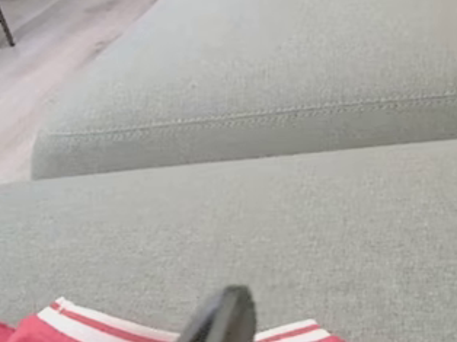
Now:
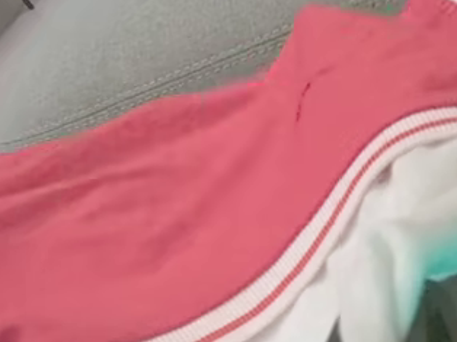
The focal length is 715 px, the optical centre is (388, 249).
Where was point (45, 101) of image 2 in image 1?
[96, 114]
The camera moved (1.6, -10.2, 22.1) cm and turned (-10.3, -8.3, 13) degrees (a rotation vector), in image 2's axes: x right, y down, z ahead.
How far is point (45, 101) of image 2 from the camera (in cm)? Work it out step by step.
In image 1: (96, 114)
Lens distortion: small
With the camera's turn undone = (96, 114) rotated by (10.3, 8.3, -13) degrees = (164, 45)
Parallax in x = 164 − 45 = 119 px
Pixels from centre = 164 − 388 = -224 px
Depth = (focal length × move right − pixels from centre × move ahead) / parallax = (715 × 1.6 − (-224) × 22.1) / 119 = (1144 − (-4950.4)) / 119 = 6094.4 / 119 = 51.2 cm
